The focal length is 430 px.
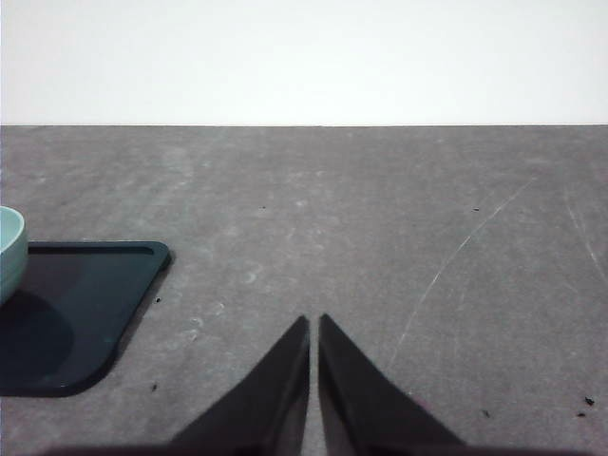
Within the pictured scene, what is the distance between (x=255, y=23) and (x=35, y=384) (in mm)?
552

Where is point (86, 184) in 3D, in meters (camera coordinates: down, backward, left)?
(-0.051, -0.520, 0.271)

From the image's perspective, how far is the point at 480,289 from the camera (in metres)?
0.337

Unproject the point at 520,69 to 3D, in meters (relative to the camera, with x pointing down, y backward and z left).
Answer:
(-0.235, -0.645, -0.312)

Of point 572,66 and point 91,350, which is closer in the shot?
point 91,350

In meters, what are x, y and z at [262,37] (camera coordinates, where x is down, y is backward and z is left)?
(-0.283, -0.643, 0.073)

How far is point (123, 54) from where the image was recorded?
667mm

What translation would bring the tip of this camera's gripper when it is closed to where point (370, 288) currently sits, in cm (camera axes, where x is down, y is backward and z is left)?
(1.9, -21.8, -4.6)

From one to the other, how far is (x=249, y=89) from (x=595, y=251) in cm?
52.0

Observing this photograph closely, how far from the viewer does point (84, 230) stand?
0.428m

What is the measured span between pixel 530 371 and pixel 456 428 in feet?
0.225

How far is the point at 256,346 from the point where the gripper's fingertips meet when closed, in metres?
0.179

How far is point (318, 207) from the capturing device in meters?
0.460

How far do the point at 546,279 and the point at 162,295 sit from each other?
1.006ft

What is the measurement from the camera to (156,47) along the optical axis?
659 millimetres

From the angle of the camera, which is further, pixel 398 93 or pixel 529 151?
pixel 398 93

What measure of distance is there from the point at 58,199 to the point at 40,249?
0.116m

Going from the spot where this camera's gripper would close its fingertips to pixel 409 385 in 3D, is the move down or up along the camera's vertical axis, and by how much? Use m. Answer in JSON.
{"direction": "down", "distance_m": 0.067}

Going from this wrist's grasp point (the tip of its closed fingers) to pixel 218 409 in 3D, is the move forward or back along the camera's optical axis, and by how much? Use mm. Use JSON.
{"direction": "back", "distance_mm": 47}

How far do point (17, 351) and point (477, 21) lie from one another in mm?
663

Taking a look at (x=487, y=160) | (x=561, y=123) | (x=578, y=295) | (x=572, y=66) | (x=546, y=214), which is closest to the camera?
(x=578, y=295)

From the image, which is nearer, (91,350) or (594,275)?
(91,350)

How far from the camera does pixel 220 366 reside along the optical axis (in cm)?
27.7

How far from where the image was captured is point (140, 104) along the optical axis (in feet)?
2.309

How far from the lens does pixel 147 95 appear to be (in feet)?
2.281

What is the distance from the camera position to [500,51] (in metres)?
0.634

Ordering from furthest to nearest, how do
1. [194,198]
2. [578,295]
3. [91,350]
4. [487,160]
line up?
1. [487,160]
2. [194,198]
3. [578,295]
4. [91,350]
